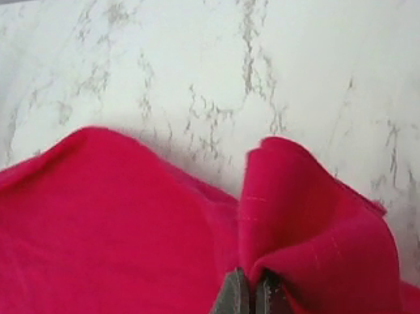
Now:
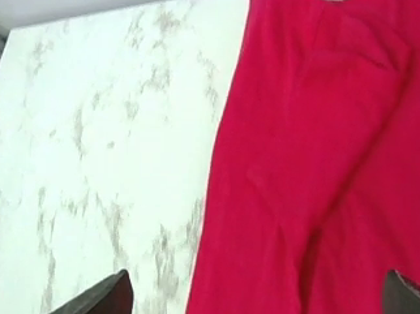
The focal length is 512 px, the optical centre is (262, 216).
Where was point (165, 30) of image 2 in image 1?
[112, 24]
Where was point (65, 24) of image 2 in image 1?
[22, 7]
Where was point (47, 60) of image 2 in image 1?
out of view
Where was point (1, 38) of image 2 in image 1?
out of view
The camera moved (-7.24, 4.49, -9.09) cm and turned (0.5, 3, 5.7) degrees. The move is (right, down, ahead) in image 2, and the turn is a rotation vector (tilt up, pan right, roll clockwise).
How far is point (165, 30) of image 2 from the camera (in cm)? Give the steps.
Same point in image 1: (112, 24)
Lens distortion: small
Without the rotation = (112, 24) rotated by (-0.5, -3, -5.7) degrees = (64, 43)
Parallax in x = 64 - 165 = -101 px
Pixels from centre = 64 - 262 = -198 px
Depth = (focal length · move right - pixels from centre · move ahead) / parallax = (512 · (-7.24) - (-198) · (-9.09)) / (-101) = (-3706.88 - 1799.82) / (-101) = -5506.7 / (-101) = 54.5 cm
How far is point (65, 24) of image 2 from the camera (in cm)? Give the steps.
Same point in image 1: (22, 7)
Lens distortion: small
Without the rotation = (22, 7) rotated by (-0.5, -3, -5.7) degrees = (-31, 33)
Parallax in x = -31 - 65 = -96 px
Pixels from centre = -31 - 262 = -293 px
Depth = (focal length · move right - pixels from centre · move ahead) / parallax = (512 · (-7.24) - (-293) · (-9.09)) / (-96) = (-3706.88 - 2663.37) / (-96) = -6370.25 / (-96) = 66.4 cm
